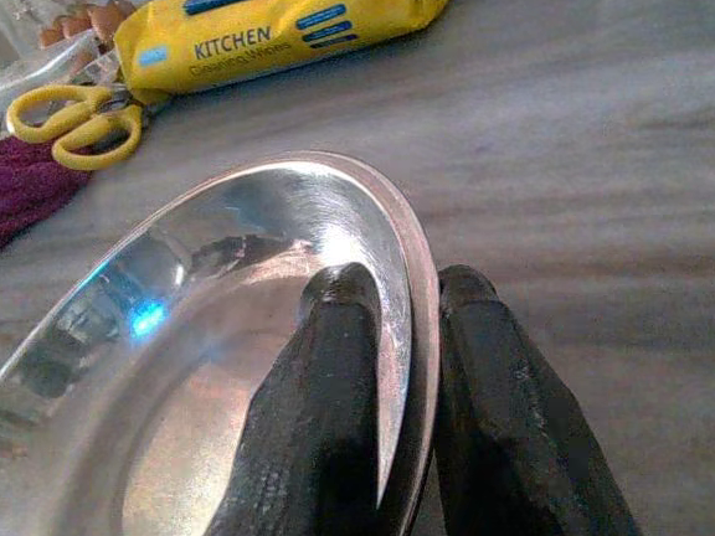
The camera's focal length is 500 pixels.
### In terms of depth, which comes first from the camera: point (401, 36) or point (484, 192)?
Point (484, 192), it seems.

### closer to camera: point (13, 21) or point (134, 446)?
Point (134, 446) is the nearer one.

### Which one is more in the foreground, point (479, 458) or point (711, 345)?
That would be point (479, 458).

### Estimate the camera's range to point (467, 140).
I'd estimate 187 millimeters.

